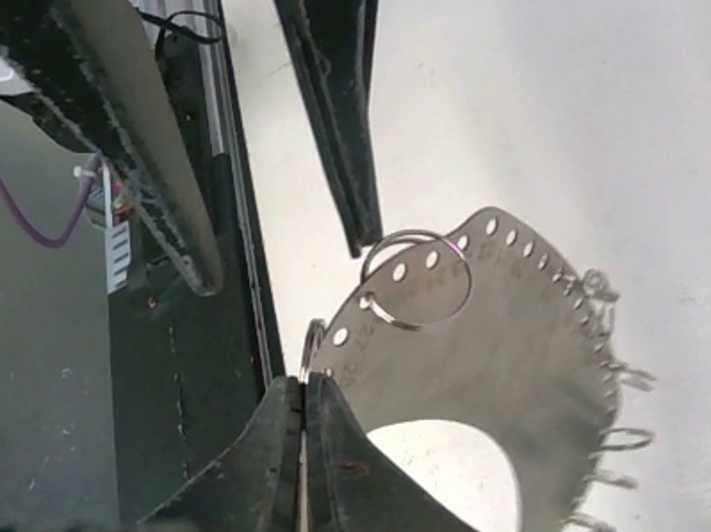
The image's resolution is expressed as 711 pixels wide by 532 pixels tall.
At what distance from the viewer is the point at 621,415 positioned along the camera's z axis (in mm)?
368

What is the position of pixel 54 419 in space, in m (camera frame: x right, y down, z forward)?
(-0.235, 0.119, 0.579)

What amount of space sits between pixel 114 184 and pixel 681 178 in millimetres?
430

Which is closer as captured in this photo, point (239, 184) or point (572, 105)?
point (572, 105)

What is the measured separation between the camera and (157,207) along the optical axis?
15.1cm

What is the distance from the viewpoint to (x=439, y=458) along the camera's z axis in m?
0.406

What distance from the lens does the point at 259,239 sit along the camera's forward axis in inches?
20.76

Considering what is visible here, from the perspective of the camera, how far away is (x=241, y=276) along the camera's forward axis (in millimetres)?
522

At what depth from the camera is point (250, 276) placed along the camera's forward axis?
51.8 cm

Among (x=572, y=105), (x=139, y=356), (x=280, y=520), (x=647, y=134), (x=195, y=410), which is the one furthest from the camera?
(x=139, y=356)

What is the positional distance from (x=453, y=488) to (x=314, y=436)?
308mm

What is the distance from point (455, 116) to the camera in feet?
1.550

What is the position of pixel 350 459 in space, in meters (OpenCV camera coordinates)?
(-0.001, 0.025, 0.098)

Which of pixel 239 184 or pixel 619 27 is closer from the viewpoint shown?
pixel 619 27

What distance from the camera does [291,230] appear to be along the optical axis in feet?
1.681

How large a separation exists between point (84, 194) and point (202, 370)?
0.224 meters

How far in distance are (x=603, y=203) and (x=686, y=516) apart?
15.8 cm

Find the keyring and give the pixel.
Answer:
(469, 289)
